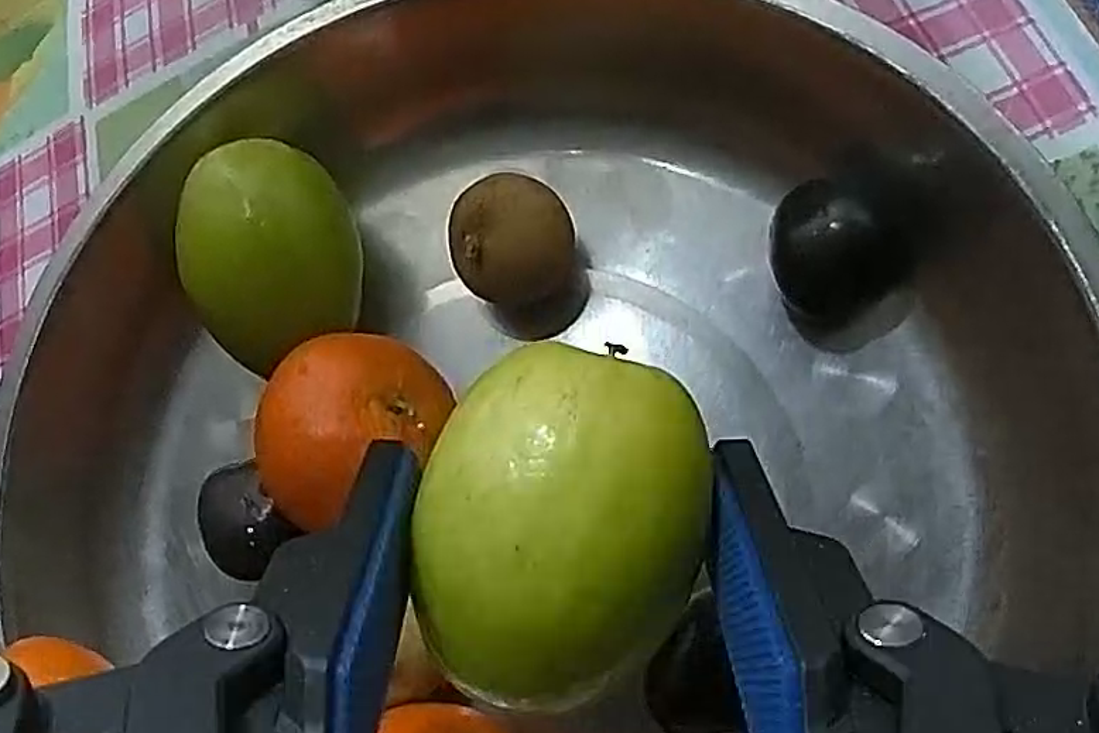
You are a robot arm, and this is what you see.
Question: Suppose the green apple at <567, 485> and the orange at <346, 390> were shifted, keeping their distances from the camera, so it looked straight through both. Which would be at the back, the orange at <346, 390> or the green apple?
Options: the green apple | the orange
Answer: the orange

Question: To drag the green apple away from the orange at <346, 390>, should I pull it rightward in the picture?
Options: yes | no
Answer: yes

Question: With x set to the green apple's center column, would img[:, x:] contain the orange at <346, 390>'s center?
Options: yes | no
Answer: no

